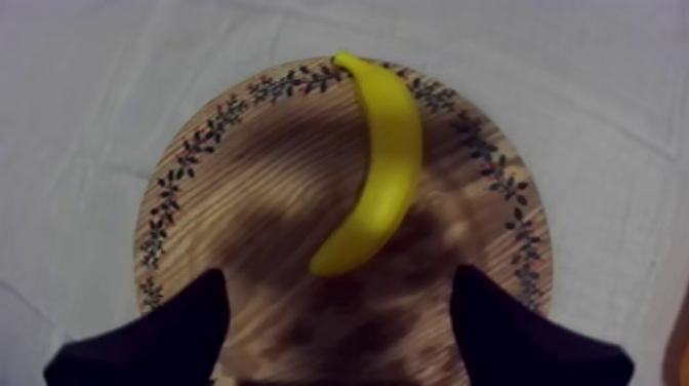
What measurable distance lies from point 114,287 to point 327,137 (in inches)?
8.41

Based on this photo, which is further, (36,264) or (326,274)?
(36,264)

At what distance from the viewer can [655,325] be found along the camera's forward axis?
252 mm

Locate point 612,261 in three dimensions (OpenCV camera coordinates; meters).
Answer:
(0.198, 0.051, 0.259)

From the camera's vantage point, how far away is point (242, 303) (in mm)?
269

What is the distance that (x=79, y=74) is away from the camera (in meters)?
0.295

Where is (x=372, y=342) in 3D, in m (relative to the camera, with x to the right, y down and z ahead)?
(0.011, 0.102, 0.262)

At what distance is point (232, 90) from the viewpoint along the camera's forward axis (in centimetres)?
27.5

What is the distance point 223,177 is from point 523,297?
22.8cm

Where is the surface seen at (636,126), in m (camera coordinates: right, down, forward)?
(0.231, -0.056, 0.266)

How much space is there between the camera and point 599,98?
27.0cm

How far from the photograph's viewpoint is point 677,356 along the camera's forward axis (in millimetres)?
247

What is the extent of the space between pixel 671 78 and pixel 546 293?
0.762ft

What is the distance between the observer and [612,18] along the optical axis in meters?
0.274

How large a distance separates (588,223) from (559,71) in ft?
0.392

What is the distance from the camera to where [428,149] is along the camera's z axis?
0.875ft

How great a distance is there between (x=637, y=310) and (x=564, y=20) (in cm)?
24.6

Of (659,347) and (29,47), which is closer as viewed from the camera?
(659,347)

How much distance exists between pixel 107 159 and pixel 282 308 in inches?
7.57

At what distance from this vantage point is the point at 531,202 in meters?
0.255
